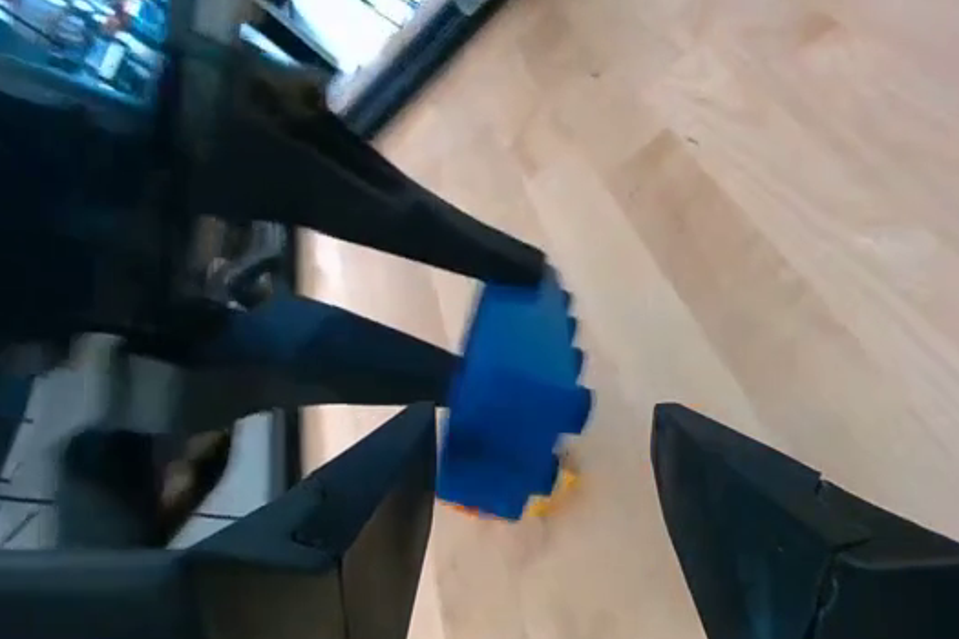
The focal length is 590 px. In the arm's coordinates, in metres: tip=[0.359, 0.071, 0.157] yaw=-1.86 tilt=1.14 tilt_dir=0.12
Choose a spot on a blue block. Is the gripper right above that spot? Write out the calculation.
Blue block: at (519, 398)
Where the gripper would land: (552, 432)
Error right in the image ~ 0.000 m
Error up in the image ~ 0.002 m
Image right, in the arm's axes = (cos(yaw), sin(yaw)) = (cos(-1.86), sin(-1.86)) = (-0.285, -0.958)
Image up, in the arm's axes = (-sin(yaw), cos(yaw)) = (0.958, -0.285)
Move = error right * image right + error up * image up = 0.000 * (-0.285, -0.958) + 0.002 * (0.958, -0.285) = (0.002, -0.001) m
Target = tip + move = (0.359, 0.071) + (0.002, -0.001) = (0.361, 0.070) m
Length of the move = sqrt(0.002**2 + (-0.001)**2) = 0.002 m
Lined up (within 0.02 m)? 0.002 < 0.02, so yes
